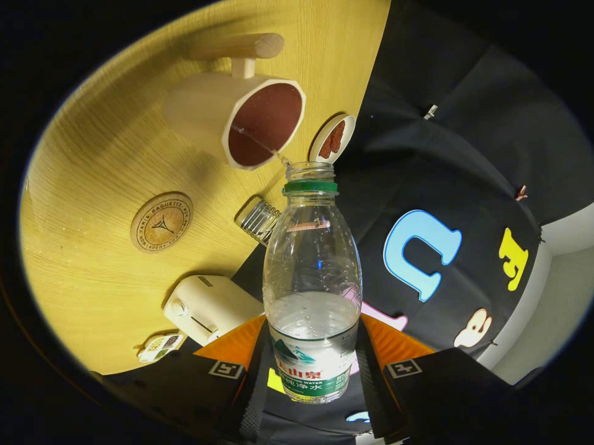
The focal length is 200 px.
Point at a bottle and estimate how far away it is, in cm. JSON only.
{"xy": [312, 260], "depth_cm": 9.6}
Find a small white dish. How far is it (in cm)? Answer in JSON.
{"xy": [348, 118], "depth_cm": 44.4}
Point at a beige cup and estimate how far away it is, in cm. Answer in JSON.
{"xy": [237, 96], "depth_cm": 7.6}
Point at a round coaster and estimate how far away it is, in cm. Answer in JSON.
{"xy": [160, 223], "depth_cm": 20.2}
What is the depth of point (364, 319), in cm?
11.7
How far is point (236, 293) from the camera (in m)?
0.365
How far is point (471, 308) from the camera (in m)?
0.625
